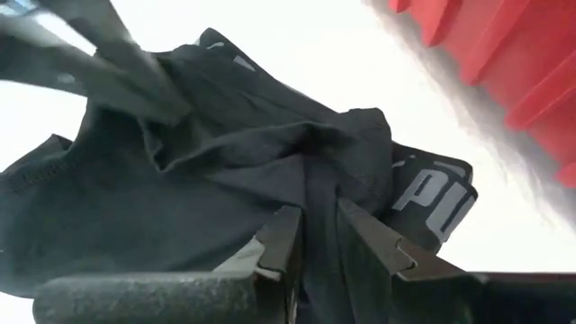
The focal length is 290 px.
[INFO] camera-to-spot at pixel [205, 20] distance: 22.1 centimetres
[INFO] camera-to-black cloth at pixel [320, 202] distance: 11.6 centimetres
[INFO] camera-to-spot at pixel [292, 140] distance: 12.7 centimetres
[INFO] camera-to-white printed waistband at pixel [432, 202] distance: 11.6 centimetres
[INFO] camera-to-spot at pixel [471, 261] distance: 13.9 centimetres
